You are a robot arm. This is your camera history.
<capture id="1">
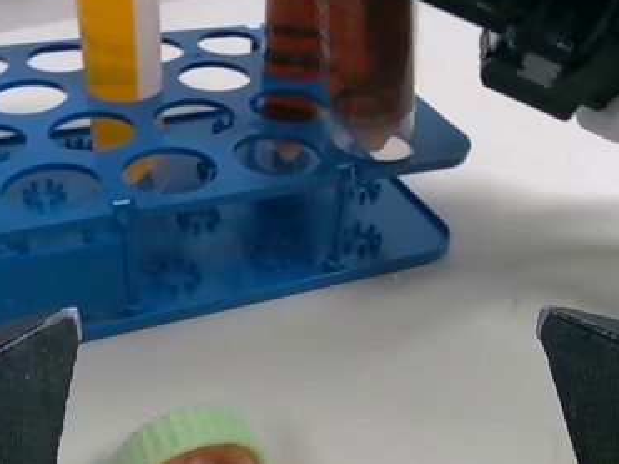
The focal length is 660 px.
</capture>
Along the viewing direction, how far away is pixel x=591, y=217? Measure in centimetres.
26.4 centimetres
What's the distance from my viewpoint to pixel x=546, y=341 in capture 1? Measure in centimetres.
10.3 centimetres
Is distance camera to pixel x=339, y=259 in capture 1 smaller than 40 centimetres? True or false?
True
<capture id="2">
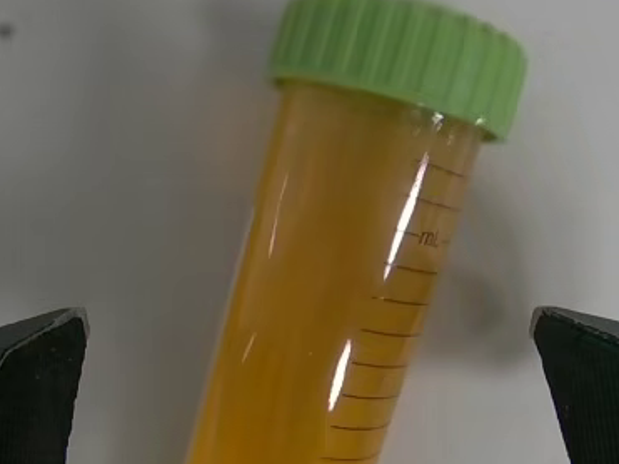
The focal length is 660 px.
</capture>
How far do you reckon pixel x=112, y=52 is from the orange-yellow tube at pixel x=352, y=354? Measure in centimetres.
6.3 centimetres
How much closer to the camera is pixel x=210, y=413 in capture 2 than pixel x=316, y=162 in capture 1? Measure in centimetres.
11.6 centimetres
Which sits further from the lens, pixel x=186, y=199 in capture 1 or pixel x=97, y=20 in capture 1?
Pixel x=97, y=20 in capture 1
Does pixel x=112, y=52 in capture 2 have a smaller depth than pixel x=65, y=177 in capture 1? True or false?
True
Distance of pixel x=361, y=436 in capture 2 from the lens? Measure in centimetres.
9.5 centimetres
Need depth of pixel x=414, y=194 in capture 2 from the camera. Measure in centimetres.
9.0 centimetres
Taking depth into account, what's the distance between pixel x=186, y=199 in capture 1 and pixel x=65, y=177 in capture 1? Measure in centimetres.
4.0 centimetres
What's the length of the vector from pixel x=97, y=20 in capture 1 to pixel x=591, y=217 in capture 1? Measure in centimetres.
19.5 centimetres
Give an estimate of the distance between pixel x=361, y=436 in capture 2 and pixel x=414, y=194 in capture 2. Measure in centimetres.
3.6 centimetres
